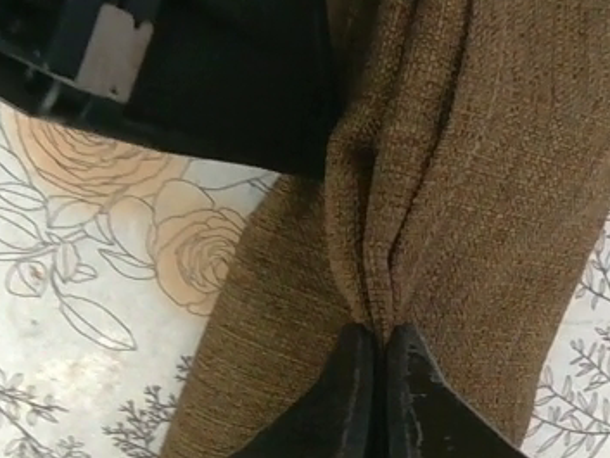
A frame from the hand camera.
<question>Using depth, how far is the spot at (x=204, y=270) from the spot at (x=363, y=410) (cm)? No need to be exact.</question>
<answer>My estimate is 9 cm.</answer>
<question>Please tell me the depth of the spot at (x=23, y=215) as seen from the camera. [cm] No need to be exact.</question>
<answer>I'd estimate 18 cm.</answer>
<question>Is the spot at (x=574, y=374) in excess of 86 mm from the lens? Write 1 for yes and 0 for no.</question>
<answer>1</answer>
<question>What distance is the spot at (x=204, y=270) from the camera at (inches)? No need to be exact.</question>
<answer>The camera is 7 in from the spot at (x=204, y=270).</answer>
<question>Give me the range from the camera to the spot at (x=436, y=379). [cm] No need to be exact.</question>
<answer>Around 11 cm.</answer>
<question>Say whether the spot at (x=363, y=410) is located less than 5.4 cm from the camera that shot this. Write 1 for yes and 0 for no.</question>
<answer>0</answer>
